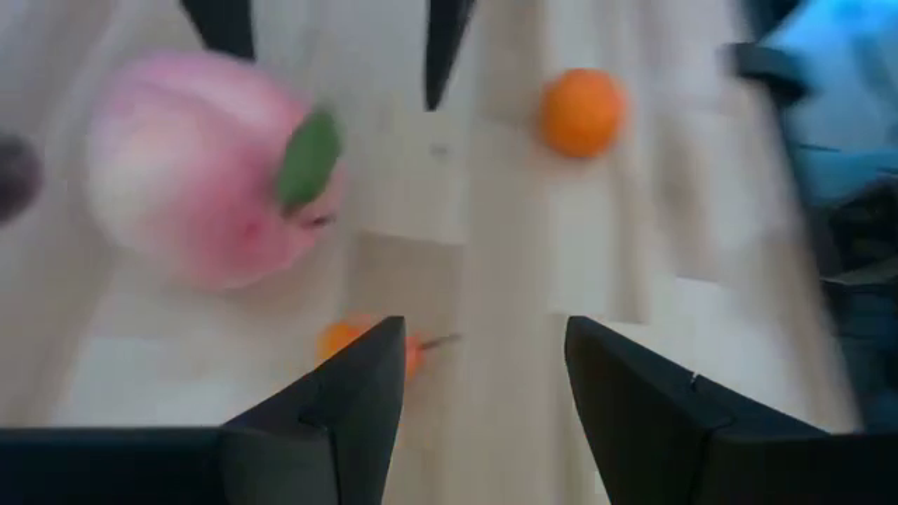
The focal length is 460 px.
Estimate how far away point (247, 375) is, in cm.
17.0
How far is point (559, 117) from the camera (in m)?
0.222
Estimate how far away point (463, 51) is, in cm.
25.7
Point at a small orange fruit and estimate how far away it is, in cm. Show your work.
Pixel: (584, 104)
Edge pixels: (582, 69), (582, 157)
Span in pixels = 157 - 69 = 88 px
Actual span ≈ 4.3 cm
Depth = focal length · actual span / span in pixels = 460 · 4.3 / 88 = 22.5 cm
